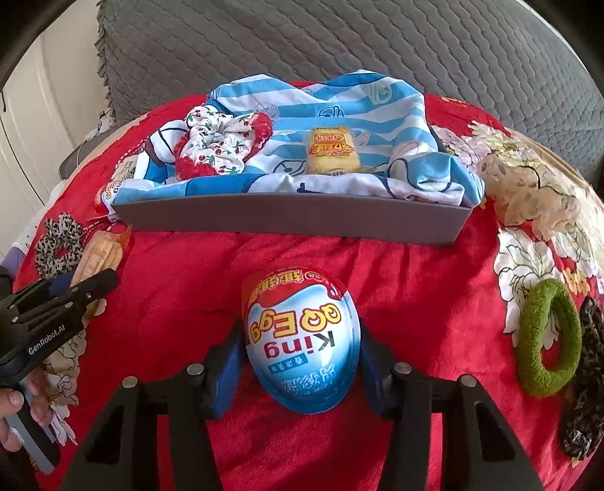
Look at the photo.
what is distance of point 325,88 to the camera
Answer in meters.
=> 0.24 m.
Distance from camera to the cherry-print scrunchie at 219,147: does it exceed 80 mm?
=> Yes.
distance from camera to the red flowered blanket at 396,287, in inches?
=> 5 in.
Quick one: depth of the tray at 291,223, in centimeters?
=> 15 cm.
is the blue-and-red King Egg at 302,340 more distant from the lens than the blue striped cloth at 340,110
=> No.
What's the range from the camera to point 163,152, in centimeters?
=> 20 cm.
